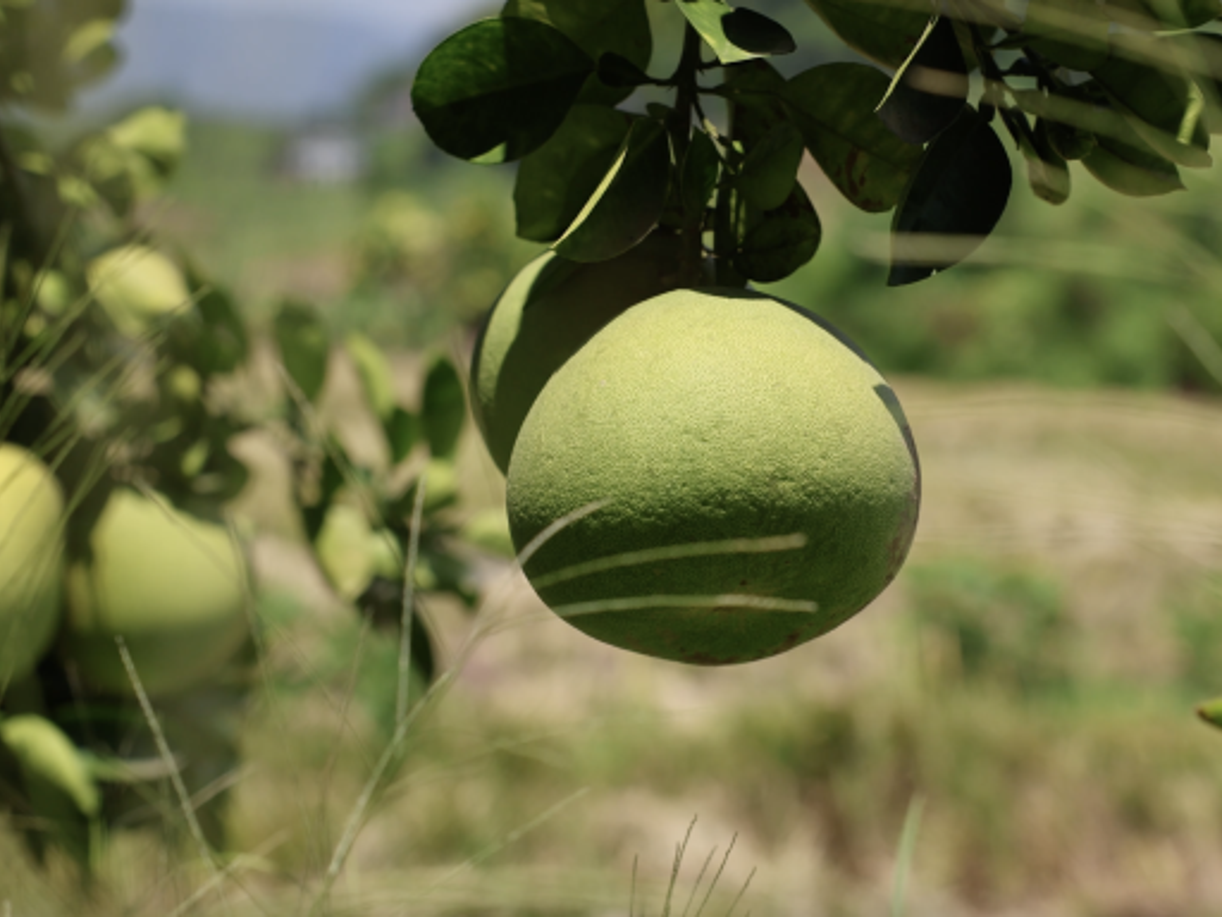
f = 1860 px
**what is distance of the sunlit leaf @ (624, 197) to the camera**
It's 699 mm away.

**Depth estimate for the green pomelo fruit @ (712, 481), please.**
It's 633 mm away.

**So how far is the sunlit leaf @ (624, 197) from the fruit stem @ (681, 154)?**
Approximately 40 mm.

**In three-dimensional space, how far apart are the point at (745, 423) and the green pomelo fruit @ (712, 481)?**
Looks like 23 mm.

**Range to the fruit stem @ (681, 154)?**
The fruit stem @ (681, 154) sits about 726 mm away.

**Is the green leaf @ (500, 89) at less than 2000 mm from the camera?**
Yes

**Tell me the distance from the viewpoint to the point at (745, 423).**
About 636 mm from the camera.

